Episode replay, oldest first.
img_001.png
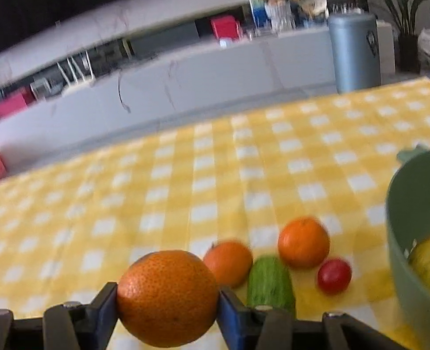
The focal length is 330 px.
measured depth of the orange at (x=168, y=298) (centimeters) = 10.7
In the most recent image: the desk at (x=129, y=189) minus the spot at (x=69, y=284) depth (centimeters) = 13.1
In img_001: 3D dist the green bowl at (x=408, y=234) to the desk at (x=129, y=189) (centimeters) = 34.5
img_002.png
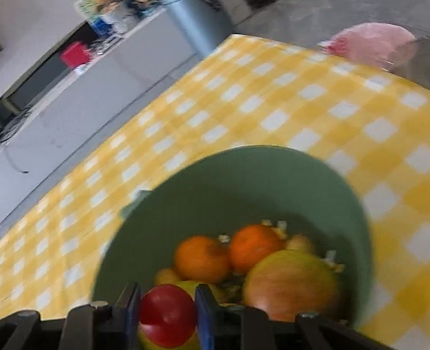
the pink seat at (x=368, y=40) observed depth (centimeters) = 74.2
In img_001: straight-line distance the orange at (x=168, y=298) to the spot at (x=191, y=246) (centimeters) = 22.1
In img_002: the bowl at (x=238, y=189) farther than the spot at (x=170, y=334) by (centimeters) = 14.8
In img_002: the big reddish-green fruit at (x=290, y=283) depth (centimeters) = 18.2
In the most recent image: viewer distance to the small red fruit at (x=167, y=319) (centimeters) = 12.1
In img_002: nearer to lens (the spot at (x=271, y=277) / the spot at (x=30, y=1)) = spot at (x=271, y=277)
